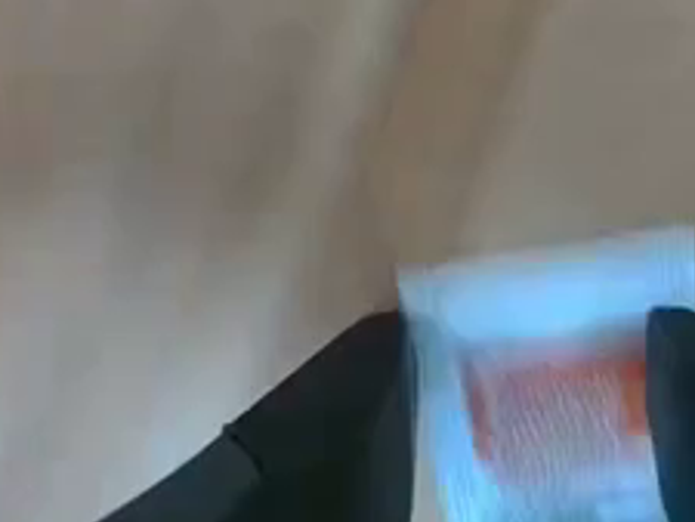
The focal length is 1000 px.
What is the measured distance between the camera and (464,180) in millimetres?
97

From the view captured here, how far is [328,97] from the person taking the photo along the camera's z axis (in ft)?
0.308

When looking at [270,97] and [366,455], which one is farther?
[270,97]

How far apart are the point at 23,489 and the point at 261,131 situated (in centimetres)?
4.9

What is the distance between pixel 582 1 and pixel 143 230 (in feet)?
0.156

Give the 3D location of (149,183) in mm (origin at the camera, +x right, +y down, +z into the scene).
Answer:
(-19, -8, 98)

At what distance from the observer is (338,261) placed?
10.1 centimetres

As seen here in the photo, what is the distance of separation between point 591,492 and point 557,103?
1.74 inches

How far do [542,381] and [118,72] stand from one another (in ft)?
0.171

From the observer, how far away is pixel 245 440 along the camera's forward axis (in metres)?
0.073

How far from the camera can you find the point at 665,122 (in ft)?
0.307

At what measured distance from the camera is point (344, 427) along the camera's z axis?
7.5cm

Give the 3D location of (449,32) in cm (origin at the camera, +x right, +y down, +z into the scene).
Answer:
(1.0, -2.1, 9.1)

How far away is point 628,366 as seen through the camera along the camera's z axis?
103 mm

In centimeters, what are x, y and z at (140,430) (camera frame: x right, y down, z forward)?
(-2.1, 1.8, 11.0)

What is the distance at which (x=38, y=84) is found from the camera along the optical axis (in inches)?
3.72

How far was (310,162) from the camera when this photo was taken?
0.097 metres

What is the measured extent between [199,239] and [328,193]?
0.045 feet

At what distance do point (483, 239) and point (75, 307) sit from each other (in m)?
0.041
